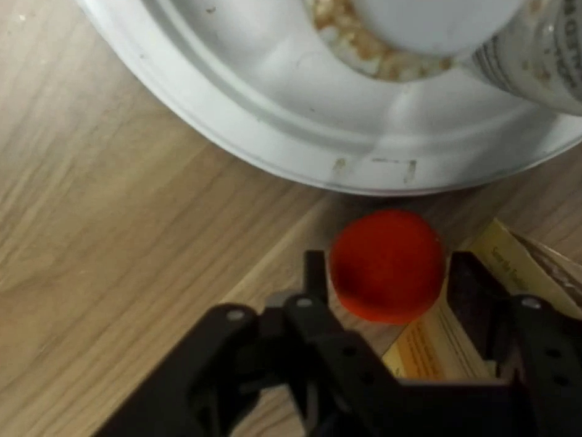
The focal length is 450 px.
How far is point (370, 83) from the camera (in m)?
0.166
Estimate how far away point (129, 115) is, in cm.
16.8
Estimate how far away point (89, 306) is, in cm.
20.5
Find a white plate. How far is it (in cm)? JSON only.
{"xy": [346, 133], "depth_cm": 16.3}
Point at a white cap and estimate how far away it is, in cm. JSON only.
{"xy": [431, 23], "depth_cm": 6.8}
